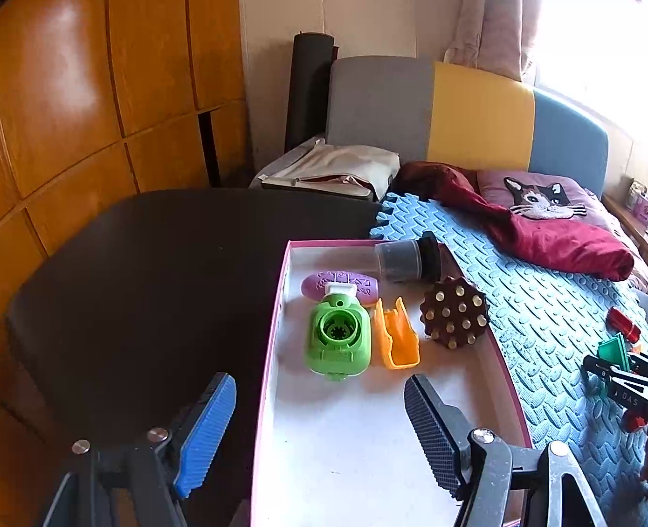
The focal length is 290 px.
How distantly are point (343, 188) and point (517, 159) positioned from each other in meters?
0.700

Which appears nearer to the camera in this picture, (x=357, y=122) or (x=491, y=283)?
(x=491, y=283)

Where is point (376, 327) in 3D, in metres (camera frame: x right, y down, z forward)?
(0.045, 0.053, 0.236)

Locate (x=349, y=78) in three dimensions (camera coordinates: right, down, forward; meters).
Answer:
(0.096, -0.698, 0.906)

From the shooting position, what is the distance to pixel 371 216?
45.5 cm

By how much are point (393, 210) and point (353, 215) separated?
0.067 m

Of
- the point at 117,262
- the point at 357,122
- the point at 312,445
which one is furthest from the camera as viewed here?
the point at 357,122

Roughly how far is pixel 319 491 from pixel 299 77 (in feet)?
4.120

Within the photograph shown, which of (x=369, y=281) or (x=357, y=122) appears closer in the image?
(x=369, y=281)

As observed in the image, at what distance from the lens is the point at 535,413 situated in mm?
176

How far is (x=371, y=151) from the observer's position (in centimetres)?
78.7

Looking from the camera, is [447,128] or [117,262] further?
[447,128]

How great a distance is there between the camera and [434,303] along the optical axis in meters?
0.233

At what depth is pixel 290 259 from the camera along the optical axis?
1.065 ft

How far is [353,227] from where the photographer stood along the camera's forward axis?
16.90 inches

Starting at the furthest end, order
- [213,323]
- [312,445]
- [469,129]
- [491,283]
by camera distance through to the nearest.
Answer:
1. [469,129]
2. [491,283]
3. [213,323]
4. [312,445]

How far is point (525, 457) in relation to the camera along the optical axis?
5.5 centimetres

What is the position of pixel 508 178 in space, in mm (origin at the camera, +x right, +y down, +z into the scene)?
(580, -287, 745)

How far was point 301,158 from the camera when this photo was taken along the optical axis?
817 millimetres

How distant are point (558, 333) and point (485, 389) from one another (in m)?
0.150

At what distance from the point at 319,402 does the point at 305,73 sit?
1.185 metres

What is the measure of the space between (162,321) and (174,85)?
96.6 cm

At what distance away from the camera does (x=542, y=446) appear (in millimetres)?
150
